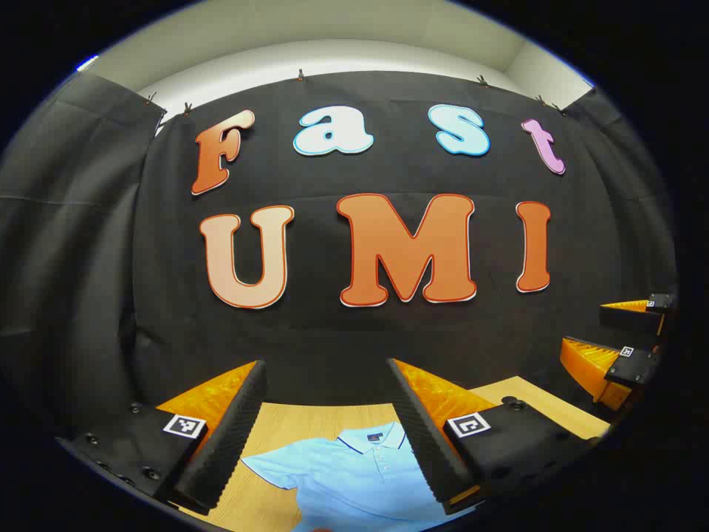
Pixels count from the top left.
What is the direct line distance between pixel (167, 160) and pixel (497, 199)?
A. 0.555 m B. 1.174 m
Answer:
B
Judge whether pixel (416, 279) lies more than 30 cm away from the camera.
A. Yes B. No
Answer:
A
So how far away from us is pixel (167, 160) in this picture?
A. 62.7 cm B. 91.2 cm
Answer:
A
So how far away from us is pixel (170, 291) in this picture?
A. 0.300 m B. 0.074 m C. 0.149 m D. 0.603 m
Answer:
D
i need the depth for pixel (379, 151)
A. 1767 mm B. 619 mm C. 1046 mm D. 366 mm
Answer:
B
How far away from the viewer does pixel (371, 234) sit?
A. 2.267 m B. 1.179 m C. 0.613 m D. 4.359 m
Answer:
C
